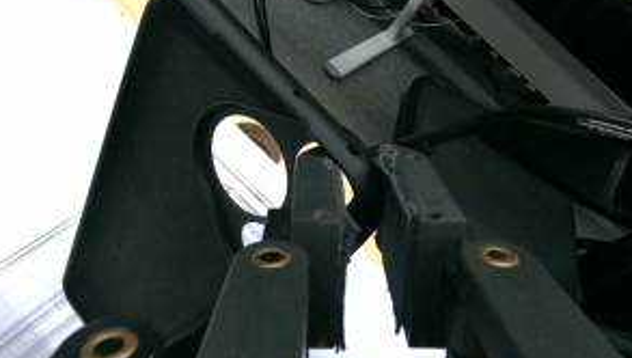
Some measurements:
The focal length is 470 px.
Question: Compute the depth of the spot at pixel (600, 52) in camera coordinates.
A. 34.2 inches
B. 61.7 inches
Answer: B. 61.7 inches

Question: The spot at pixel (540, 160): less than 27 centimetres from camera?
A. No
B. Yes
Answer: A. No

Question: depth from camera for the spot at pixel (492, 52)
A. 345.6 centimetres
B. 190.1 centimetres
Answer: B. 190.1 centimetres

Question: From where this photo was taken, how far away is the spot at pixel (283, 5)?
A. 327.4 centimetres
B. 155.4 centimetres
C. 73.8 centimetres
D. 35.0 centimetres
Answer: B. 155.4 centimetres

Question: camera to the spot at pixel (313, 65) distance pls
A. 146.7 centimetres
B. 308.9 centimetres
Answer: A. 146.7 centimetres

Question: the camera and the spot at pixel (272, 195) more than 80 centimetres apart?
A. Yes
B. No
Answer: B. No

